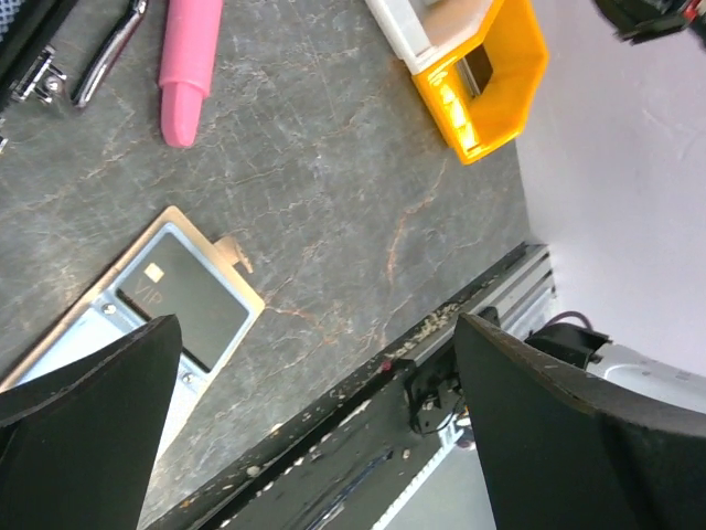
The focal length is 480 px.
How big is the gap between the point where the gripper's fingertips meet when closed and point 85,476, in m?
0.08

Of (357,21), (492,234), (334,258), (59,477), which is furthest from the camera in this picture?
(492,234)

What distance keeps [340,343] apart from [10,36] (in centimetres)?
31.5

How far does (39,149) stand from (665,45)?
0.67 m

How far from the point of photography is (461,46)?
1.507ft

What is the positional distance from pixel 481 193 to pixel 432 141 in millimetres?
118

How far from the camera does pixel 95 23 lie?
0.27 m

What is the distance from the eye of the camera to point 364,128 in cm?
45.4

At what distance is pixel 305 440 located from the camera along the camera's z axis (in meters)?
0.40

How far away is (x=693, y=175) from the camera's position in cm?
61.7

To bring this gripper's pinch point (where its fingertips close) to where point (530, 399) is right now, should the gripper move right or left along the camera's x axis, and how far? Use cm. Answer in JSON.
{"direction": "right", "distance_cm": 4.7}

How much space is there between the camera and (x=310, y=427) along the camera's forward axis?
1.331 feet

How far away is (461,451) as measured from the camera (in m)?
0.57

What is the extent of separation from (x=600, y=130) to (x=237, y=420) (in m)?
0.60

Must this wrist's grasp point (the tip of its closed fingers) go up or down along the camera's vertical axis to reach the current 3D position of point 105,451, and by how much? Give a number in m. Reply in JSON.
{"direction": "down", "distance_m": 0.019}

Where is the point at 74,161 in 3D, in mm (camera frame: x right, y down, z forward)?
(-162, -60, 266)

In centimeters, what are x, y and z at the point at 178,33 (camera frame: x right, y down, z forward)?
(-10.9, -14.4, 29.0)

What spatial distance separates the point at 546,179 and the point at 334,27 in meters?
0.44

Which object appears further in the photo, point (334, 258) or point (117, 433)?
point (334, 258)

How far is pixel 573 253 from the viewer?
29.56 inches

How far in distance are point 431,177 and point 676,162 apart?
332mm

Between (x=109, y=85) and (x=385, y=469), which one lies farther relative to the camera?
(x=385, y=469)

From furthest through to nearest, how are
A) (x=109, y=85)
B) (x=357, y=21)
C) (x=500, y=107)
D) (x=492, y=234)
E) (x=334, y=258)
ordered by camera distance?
(x=492, y=234)
(x=500, y=107)
(x=357, y=21)
(x=334, y=258)
(x=109, y=85)

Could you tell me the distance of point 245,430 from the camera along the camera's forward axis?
1.151ft

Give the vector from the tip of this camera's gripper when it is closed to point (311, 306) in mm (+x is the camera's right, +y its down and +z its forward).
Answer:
(-24, 16, 254)

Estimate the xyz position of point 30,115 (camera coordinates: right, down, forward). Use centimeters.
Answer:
(-17.7, -8.2, 25.0)
